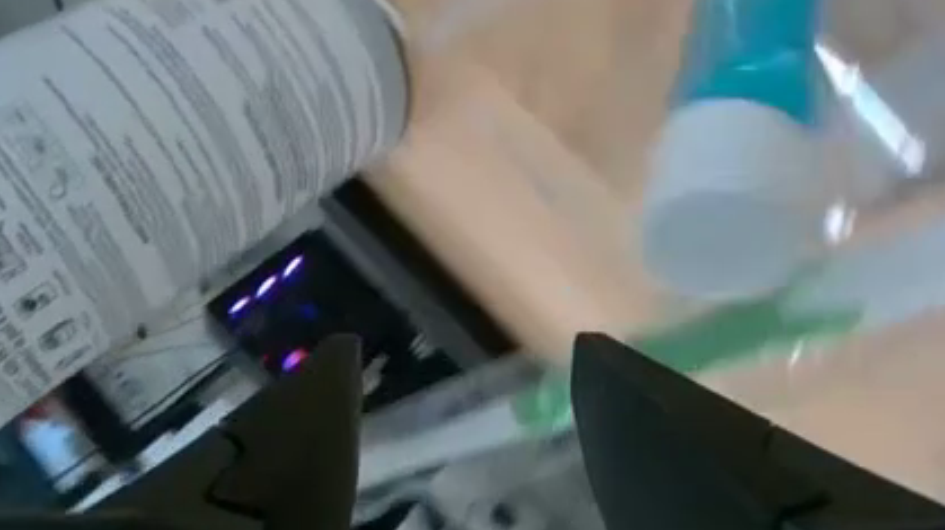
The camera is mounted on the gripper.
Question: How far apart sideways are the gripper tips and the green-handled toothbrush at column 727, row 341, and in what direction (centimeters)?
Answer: right by 4.4

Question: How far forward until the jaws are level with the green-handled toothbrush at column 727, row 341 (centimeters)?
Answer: 0.9

